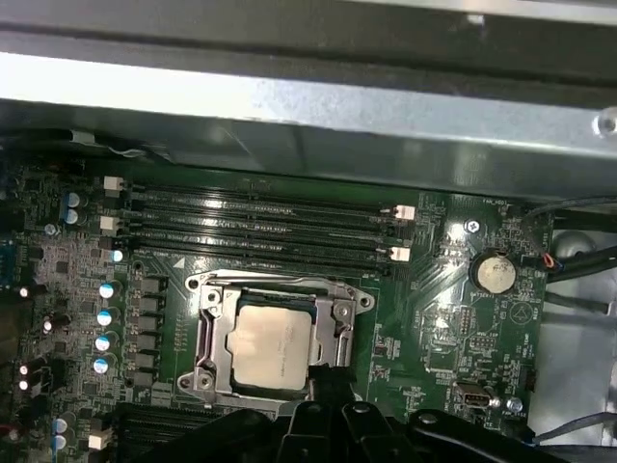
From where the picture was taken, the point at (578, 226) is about twenty-two centimetres away.
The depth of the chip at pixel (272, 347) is twenty centimetres.
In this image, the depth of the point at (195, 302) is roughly twenty-one centimetres.
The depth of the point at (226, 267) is twenty-one centimetres.
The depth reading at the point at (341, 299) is twenty-one centimetres.
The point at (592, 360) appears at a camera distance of twenty-two centimetres.
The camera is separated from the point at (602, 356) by twenty-two centimetres.
